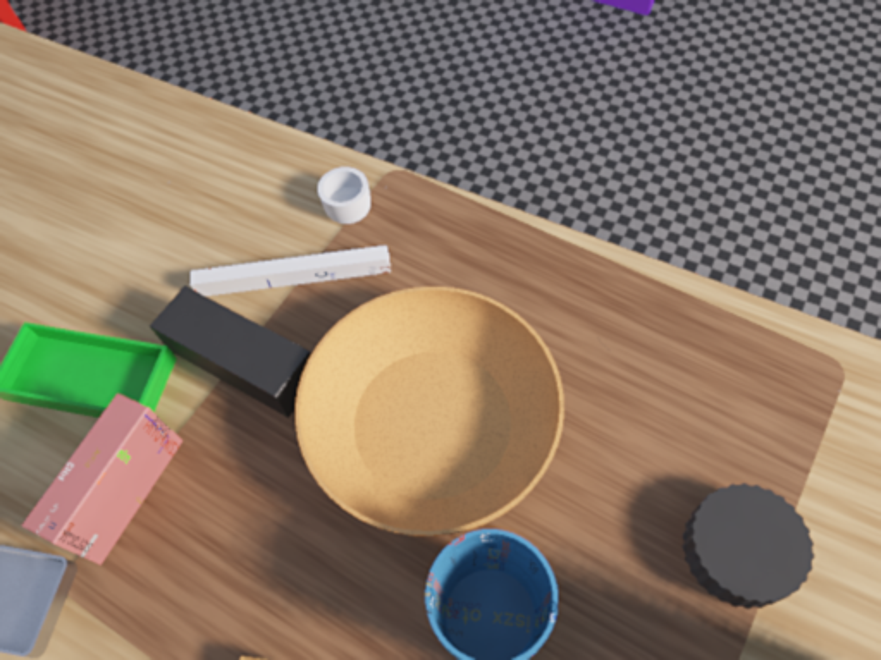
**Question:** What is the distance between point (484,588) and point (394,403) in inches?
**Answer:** 4.4 inches.

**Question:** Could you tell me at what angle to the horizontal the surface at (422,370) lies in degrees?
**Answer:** 0°.

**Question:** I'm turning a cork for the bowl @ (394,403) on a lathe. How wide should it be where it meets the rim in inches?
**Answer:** 5.4 inches.

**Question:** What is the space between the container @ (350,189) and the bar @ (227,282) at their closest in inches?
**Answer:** 1.3 inches.

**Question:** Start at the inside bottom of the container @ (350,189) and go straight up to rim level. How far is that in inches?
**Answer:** 0.6 inches.

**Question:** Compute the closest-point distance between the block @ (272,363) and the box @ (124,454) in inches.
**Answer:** 1.6 inches.

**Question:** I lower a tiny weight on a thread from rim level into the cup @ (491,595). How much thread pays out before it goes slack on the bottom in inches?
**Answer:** 2.4 inches.

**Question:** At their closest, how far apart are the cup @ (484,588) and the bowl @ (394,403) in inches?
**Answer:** 0.3 inches.

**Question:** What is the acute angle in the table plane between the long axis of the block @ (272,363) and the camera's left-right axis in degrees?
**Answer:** 30°.

